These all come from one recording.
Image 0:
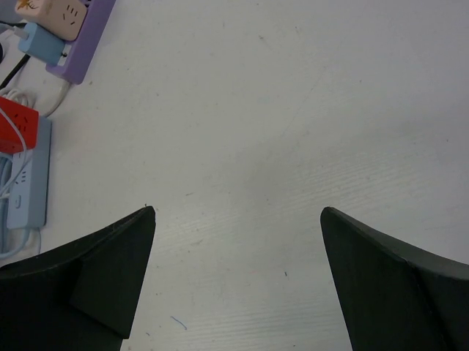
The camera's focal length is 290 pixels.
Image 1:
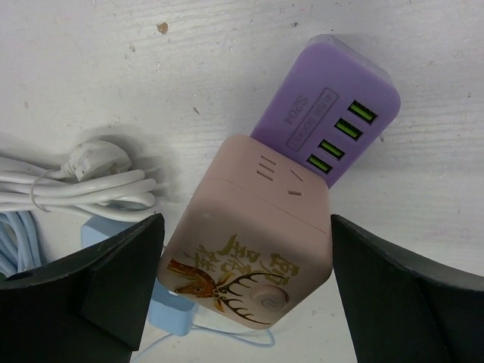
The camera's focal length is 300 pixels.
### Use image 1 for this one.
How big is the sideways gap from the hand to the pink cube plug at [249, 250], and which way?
right 0.2 cm

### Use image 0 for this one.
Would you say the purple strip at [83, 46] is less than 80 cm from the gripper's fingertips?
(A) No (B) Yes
(B)

